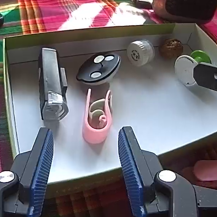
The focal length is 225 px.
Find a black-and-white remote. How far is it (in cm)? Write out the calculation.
Pixel: (98, 67)
Edge pixels: (78, 70), (118, 68)
Apparent size = √((118 − 78)² + (70 − 68)²) = 40 px
Physical size ≈ 3.9 cm
Depth = focal length × physical size / apparent size = 225 × 3.9 / 40 = 21.9 cm
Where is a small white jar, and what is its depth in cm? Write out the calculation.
Pixel: (140, 52)
Edge pixels: (127, 57), (153, 48)
Apparent size = √((153 − 127)² + (57 − 48)²) = 28 px
Physical size ≈ 3.0 cm
Depth = focal length × physical size / apparent size = 225 × 3.0 / 28 = 24.1 cm
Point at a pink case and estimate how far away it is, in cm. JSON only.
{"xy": [212, 169], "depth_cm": 14.3}
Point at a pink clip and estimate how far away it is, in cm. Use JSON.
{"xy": [97, 116], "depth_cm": 18.3}
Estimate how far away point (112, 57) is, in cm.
21.8
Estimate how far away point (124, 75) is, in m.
0.235
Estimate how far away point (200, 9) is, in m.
0.309
